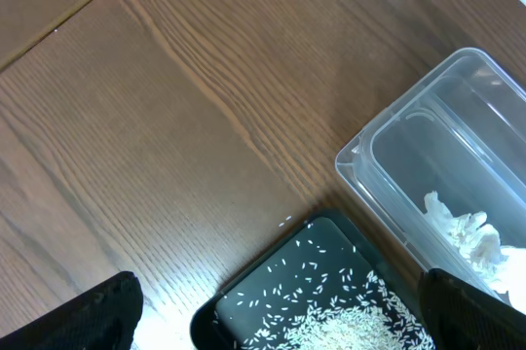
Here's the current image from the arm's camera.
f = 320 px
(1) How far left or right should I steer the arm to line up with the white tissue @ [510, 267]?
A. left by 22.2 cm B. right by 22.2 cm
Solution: B.
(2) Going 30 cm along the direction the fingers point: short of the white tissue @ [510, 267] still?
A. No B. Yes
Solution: A.
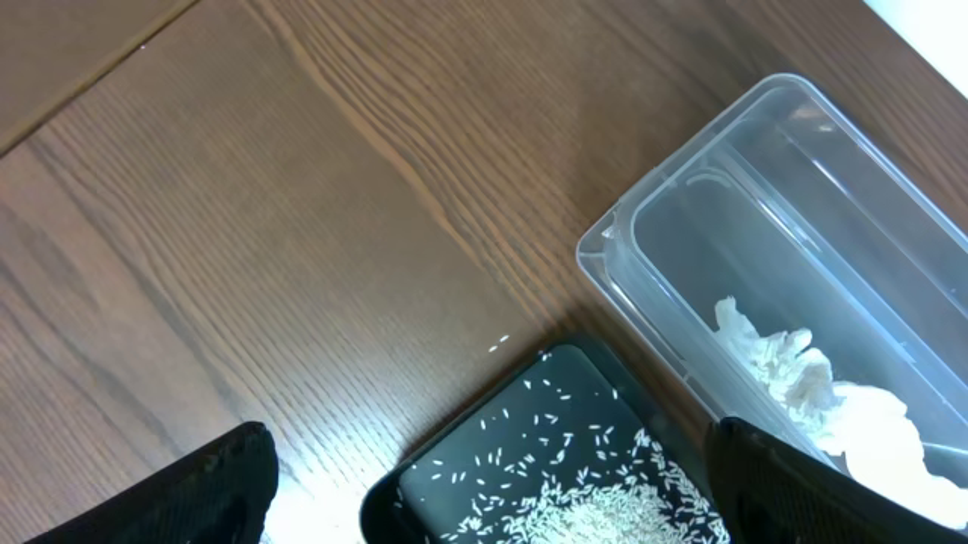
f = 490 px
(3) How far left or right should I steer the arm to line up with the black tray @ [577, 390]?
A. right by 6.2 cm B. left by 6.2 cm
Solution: A.
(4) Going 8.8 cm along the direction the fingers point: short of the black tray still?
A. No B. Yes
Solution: B.
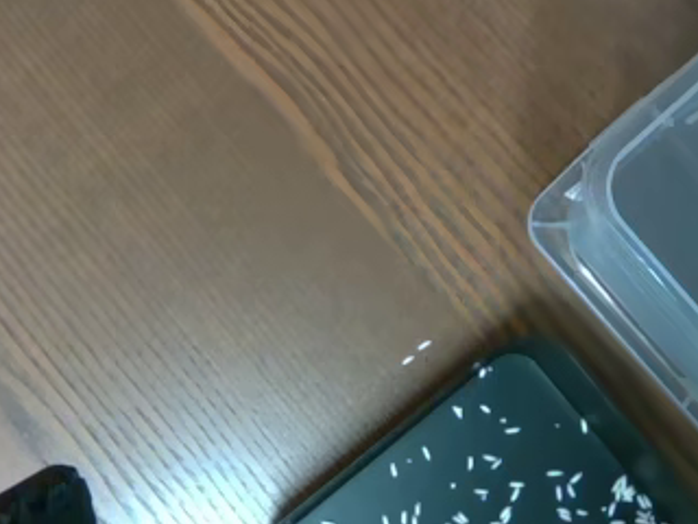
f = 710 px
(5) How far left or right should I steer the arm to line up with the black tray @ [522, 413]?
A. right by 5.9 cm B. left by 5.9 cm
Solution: A.
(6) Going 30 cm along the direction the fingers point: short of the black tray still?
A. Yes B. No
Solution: B.
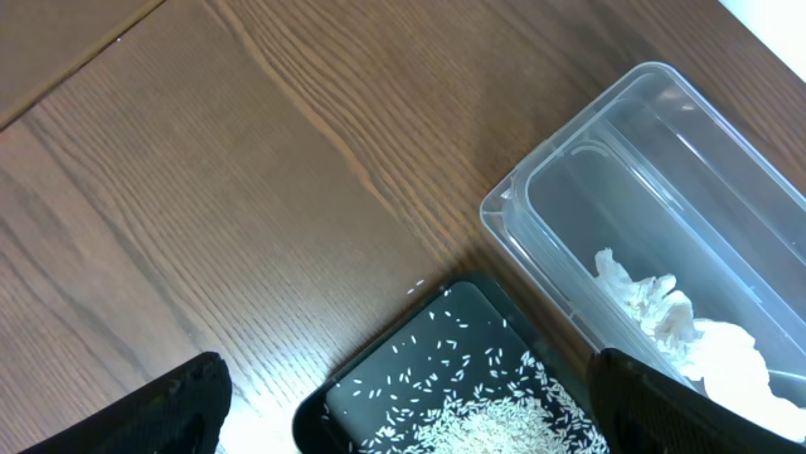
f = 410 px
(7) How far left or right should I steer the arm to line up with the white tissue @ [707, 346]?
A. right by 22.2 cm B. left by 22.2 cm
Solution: A.
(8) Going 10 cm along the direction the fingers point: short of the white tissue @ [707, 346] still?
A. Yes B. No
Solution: A.
